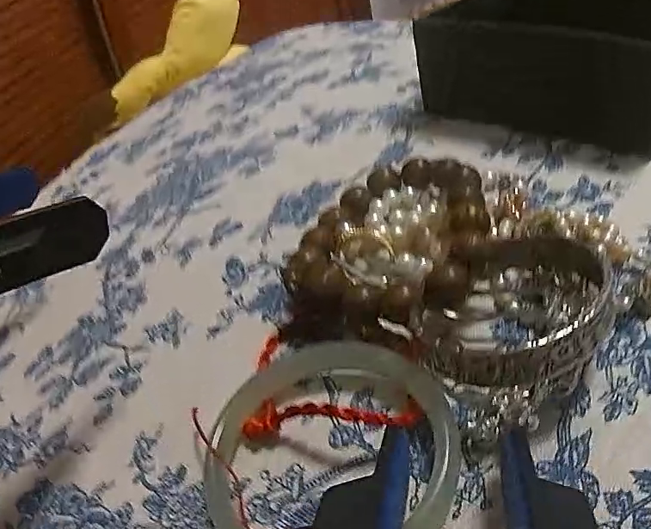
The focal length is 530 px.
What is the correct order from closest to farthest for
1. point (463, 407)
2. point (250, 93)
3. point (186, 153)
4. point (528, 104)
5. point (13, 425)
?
point (463, 407)
point (13, 425)
point (528, 104)
point (186, 153)
point (250, 93)

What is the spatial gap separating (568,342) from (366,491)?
6.1 centimetres

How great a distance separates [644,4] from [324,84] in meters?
0.224

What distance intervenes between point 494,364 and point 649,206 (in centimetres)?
12.0

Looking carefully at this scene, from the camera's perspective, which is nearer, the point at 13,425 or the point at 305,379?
the point at 305,379

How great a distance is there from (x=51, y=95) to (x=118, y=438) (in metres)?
0.839

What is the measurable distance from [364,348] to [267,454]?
43 mm

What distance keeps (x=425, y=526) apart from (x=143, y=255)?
191 millimetres

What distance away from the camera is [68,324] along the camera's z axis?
0.228 m

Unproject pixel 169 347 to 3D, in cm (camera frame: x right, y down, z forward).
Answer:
(-6.1, 3.0, 19.6)

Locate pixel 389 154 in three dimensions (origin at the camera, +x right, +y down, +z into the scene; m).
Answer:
(0.031, -0.055, 0.262)

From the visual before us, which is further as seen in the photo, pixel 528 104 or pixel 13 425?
pixel 528 104

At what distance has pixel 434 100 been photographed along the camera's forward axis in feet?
0.908

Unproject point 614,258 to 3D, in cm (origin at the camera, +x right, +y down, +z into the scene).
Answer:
(9.6, -0.3, 16.0)

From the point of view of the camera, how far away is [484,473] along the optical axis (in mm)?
125

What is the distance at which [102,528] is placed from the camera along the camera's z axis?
5.55 inches

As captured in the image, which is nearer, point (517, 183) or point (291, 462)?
point (291, 462)

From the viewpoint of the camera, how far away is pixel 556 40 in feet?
0.677

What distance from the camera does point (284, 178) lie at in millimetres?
271

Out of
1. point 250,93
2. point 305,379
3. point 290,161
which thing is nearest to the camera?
point 305,379

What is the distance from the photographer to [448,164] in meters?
0.198

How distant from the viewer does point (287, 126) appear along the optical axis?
323mm

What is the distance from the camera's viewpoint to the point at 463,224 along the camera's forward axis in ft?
0.545
